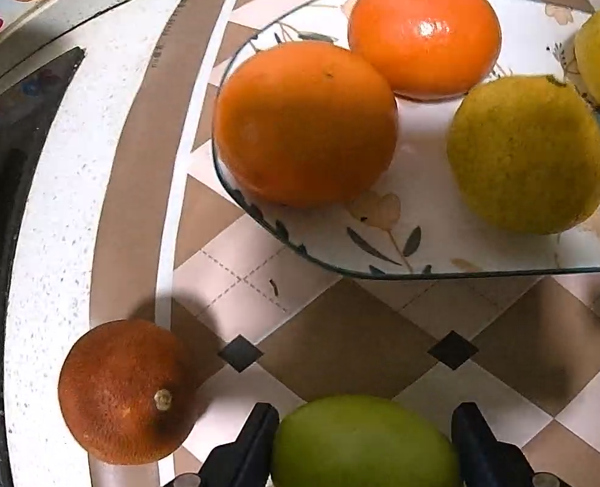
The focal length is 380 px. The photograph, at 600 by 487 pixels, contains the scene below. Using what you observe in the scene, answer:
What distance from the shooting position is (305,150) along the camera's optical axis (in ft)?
0.340

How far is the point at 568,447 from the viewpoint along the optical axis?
101 mm

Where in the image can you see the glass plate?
(483,257)

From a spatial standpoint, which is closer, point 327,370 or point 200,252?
point 327,370

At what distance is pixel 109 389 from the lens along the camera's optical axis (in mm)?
102

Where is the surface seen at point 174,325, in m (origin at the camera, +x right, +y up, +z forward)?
(-0.055, -0.033, 0.152)

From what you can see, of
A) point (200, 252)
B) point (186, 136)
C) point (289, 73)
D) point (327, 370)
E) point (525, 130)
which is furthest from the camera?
point (186, 136)

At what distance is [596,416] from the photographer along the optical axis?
0.102 m

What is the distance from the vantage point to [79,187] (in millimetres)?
194

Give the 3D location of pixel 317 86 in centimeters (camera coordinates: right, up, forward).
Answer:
(0.3, 4.7, 10.4)

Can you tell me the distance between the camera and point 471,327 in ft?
0.413

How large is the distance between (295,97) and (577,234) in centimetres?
11.4

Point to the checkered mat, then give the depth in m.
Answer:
[361, 336], 0.134 m

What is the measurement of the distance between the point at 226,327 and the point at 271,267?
0.030m

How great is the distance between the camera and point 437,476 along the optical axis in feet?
0.245

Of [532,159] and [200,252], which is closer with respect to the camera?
[532,159]

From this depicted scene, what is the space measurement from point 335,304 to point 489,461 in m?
0.083

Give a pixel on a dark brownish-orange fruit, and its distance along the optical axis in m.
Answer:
(127, 391), 0.104 m

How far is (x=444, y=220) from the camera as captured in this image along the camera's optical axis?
130 millimetres

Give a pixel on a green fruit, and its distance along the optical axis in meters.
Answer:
[367,483], 0.074 meters

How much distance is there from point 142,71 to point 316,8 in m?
0.120
